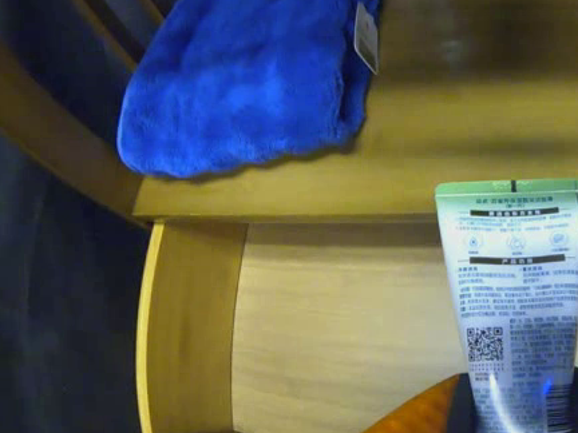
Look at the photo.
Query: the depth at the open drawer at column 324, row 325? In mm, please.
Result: 356 millimetres
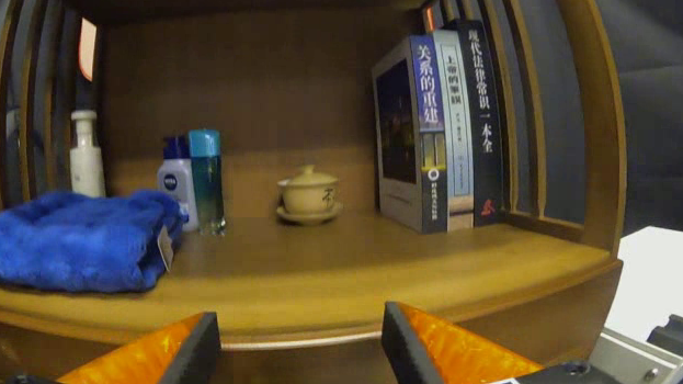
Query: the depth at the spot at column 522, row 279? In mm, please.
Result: 230 millimetres
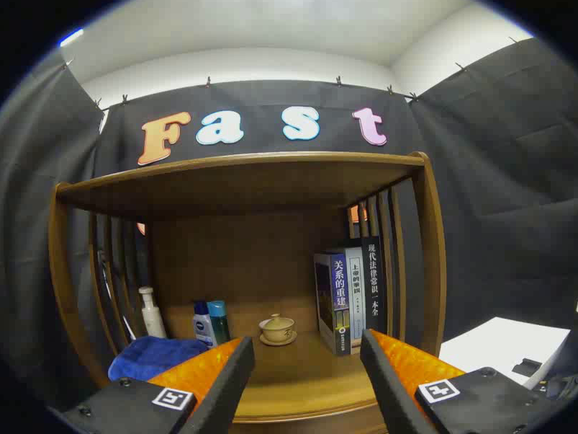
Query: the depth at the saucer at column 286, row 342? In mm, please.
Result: 469 millimetres
